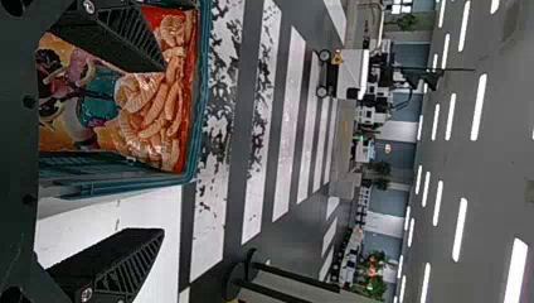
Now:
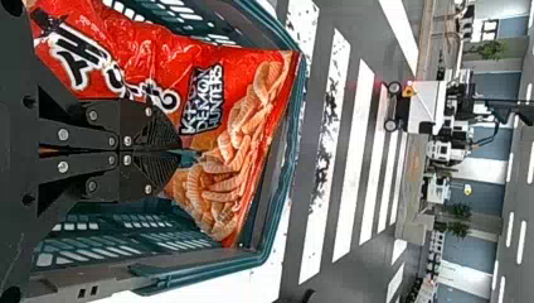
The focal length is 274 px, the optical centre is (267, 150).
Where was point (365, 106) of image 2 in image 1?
[298, 73]
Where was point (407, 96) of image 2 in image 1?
[336, 64]
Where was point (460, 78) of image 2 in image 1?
[382, 48]
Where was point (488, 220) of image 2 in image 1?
[403, 174]
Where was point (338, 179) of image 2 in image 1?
[274, 145]
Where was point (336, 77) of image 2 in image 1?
[268, 44]
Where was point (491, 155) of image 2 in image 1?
[406, 118]
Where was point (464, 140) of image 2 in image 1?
[385, 105]
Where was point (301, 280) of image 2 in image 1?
[243, 241]
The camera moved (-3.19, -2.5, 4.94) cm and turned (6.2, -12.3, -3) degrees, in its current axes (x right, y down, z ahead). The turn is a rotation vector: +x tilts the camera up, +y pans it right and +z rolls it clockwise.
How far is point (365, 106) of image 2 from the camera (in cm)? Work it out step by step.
Same point in image 1: (298, 73)
Lens distortion: small
With the camera's turn undone = (298, 73) rotated by (-6.2, 12.3, 3) degrees = (362, 105)
Parallax in x = 362 - 365 = -3 px, too small to triangulate
Estimated depth ≈ 329.6 cm
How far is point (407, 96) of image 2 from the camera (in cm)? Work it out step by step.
Same point in image 1: (336, 64)
Lens distortion: small
With the camera's turn undone = (336, 64) rotated by (-6.2, 12.3, 3) degrees = (404, 95)
Parallax in x = 404 - 407 = -3 px, too small to triangulate
Estimated depth ≈ 381.5 cm
